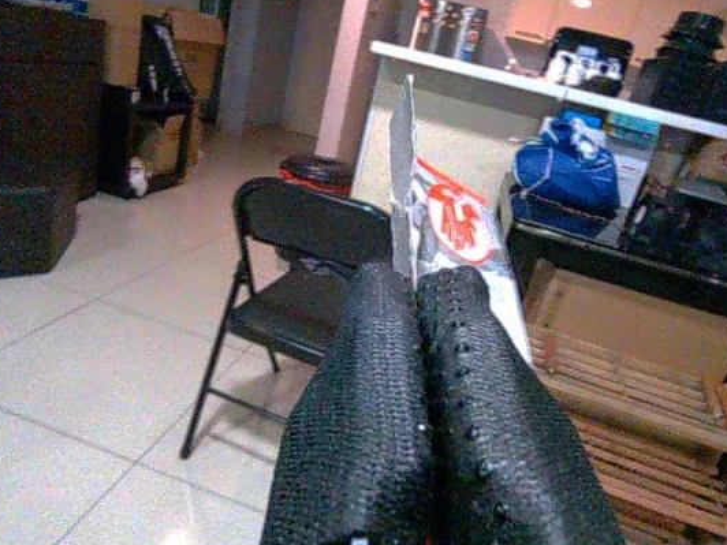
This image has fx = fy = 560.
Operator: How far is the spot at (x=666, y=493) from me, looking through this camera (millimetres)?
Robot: Roughly 1133 mm
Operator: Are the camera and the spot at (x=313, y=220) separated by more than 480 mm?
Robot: Yes
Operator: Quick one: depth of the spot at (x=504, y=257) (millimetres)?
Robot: Roughly 149 mm
